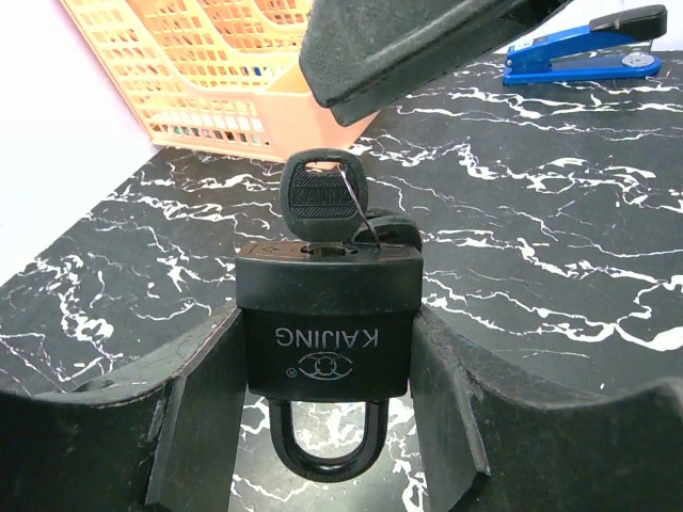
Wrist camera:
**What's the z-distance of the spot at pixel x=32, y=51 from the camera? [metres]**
Approximately 0.459 metres.

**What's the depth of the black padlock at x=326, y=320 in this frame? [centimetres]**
It's about 12.1 centimetres away.

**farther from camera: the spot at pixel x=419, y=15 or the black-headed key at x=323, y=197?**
It would be the black-headed key at x=323, y=197.

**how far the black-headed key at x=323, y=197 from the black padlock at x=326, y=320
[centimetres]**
About 3.5 centimetres, straight-line.

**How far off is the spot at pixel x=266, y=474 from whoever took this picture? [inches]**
I'd say 10.1 inches.

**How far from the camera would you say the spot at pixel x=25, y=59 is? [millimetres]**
Close to 454 millimetres.

